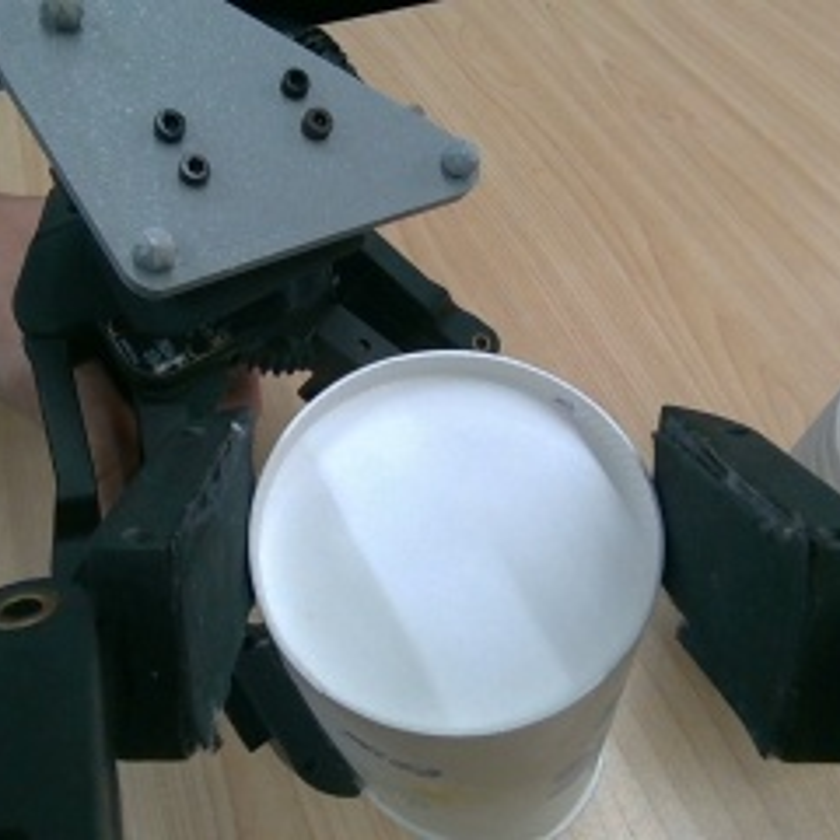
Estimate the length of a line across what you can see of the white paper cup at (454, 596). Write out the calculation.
Real size ≈ 4.6 cm
Endpoints: (257, 596), (652, 596)
Size in pixels = 652 − 257 = 395 px
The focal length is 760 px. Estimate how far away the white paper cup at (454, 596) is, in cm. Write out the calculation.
Depth = focal length × real size / size in pixels = 760 × 4.6 / 395 = 8.9 cm
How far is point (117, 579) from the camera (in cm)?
6.9
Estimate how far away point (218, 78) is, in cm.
12.3
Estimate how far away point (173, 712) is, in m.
0.07
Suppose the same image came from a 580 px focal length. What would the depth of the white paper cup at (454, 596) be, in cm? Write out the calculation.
Depth = focal length × real size / size in pixels = 580 × 4.6 / 395 = 6.8 cm
